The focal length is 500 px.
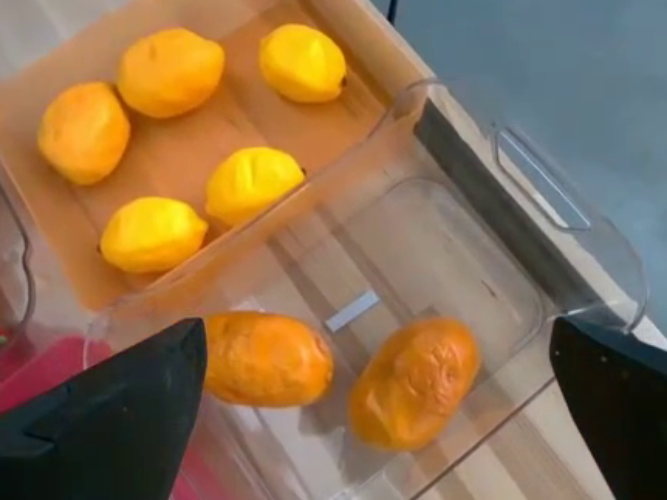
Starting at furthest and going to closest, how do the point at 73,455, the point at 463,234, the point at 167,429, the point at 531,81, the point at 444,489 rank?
the point at 531,81 > the point at 463,234 > the point at 444,489 > the point at 167,429 > the point at 73,455

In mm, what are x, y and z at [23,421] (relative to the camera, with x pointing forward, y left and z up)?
(64, 39, -22)

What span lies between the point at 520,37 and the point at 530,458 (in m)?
1.339

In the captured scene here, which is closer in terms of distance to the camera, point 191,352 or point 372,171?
point 191,352

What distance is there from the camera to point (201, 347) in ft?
0.347

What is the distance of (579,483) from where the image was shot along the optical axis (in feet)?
1.030

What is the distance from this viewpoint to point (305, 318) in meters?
0.352

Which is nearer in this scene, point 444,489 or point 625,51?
point 444,489

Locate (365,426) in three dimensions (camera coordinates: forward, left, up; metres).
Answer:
(0.284, -0.019, -0.100)

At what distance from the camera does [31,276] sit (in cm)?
37.1

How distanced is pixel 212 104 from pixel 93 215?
125 mm

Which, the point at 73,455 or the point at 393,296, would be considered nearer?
the point at 73,455

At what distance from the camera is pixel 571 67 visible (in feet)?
4.414

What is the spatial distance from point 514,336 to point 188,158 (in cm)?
27.3

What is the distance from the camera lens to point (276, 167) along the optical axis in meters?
0.338

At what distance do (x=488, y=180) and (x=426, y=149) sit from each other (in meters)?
0.054

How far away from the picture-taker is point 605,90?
1.320 metres

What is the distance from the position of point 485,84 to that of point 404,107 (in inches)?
45.34

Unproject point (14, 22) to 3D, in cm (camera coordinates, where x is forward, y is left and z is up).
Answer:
(43.4, 27.3, 19.5)

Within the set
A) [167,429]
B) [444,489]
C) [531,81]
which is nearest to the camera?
[167,429]

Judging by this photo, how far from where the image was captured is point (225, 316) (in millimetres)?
303

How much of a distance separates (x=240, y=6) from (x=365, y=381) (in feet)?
1.017

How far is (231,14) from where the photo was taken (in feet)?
1.332
